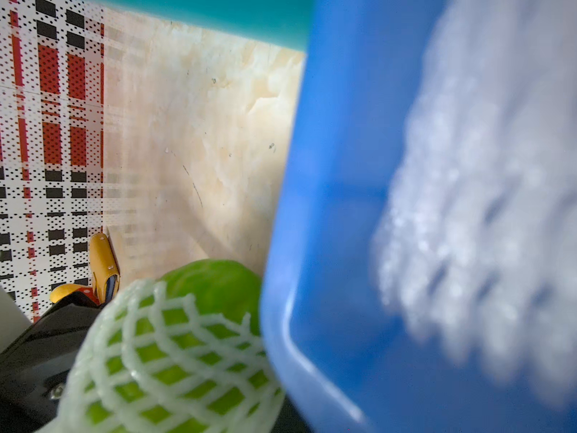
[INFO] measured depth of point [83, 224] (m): 0.55
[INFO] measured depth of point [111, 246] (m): 0.45
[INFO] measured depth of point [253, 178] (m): 0.14
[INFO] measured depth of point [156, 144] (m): 0.26
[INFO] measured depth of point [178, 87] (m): 0.21
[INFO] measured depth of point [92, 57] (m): 0.48
